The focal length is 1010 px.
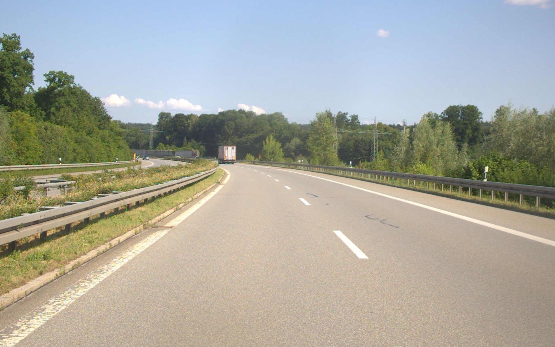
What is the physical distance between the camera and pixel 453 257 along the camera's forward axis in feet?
52.0

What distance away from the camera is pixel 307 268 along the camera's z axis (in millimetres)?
14038

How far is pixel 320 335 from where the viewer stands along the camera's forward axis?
874cm

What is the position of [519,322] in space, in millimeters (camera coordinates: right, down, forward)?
(2288, 1395, 9570)

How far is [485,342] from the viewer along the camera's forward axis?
858cm

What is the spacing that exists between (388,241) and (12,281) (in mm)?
9003

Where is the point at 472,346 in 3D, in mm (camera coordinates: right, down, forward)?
(1601, 1410, 8338)

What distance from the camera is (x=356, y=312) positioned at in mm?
10164

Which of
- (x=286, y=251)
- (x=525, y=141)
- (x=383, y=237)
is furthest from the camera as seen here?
(x=525, y=141)

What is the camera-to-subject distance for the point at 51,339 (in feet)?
28.2

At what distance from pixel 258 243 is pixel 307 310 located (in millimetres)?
7903

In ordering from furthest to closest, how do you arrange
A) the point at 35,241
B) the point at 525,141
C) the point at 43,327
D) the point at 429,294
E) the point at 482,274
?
the point at 525,141 → the point at 35,241 → the point at 482,274 → the point at 429,294 → the point at 43,327

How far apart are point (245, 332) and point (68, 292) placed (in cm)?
326

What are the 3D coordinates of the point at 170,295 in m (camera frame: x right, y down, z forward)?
(-1.18, 1.35, 11.24)

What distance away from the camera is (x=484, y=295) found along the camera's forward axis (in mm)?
11443

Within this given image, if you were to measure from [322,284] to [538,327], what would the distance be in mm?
3617

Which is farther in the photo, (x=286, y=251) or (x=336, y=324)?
(x=286, y=251)

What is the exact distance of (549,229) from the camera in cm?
2202

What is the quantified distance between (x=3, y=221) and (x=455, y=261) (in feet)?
21.7

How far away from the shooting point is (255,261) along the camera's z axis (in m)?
15.0

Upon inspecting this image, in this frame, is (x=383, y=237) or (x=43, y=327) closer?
(x=43, y=327)

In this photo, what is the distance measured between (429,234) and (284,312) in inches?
431

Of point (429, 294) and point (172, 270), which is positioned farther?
point (172, 270)
